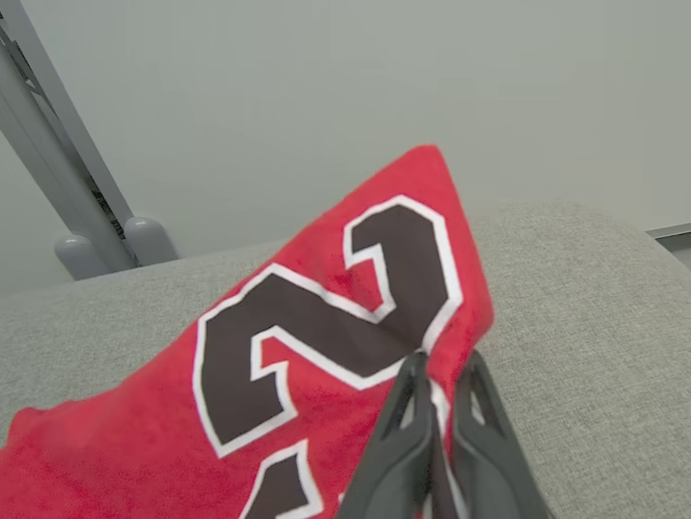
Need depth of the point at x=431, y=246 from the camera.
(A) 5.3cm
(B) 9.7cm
(B)
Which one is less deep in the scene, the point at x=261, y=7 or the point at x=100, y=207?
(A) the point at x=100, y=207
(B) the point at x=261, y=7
(B)
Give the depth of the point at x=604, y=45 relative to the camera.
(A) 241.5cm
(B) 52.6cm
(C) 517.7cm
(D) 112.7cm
(B)
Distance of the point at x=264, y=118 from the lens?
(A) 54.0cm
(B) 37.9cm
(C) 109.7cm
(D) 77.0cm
(A)
